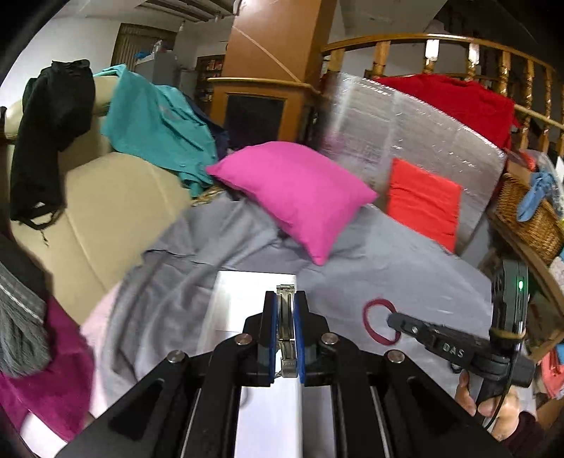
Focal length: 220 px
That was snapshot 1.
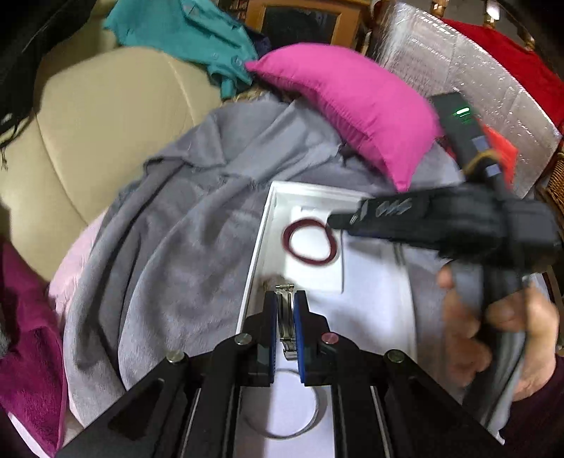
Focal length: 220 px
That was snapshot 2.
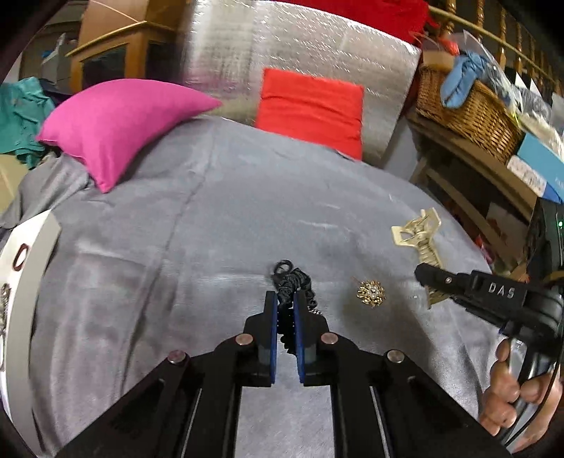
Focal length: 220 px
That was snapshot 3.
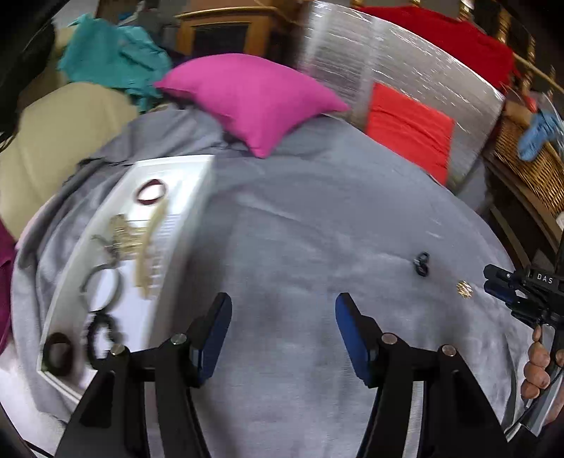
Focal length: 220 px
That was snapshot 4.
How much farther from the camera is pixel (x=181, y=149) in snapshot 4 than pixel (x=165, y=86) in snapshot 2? 0.158 meters
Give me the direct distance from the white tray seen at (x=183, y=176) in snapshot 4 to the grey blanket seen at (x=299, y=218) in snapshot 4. 0.195 meters
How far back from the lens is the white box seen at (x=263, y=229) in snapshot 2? 0.197 meters
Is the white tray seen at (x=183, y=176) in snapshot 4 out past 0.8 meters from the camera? Nope
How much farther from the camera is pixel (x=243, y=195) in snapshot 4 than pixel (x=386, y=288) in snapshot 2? 0.131 meters
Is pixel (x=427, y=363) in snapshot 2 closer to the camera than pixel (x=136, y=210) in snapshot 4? Yep
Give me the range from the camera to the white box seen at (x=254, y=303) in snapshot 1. 0.378 meters
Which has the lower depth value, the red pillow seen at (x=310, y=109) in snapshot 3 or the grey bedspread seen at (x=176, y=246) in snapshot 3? The grey bedspread
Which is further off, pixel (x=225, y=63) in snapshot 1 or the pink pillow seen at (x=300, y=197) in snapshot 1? Pixel (x=225, y=63) in snapshot 1
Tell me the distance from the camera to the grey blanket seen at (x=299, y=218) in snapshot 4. 0.320 meters
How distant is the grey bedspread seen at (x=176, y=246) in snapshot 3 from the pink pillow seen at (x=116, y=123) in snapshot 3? 0.282 meters
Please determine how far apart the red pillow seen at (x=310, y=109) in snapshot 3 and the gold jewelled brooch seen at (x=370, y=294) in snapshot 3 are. 0.672 meters
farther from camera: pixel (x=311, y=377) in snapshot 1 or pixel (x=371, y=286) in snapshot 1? Pixel (x=371, y=286) in snapshot 1
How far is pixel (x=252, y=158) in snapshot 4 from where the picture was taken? 0.396 meters
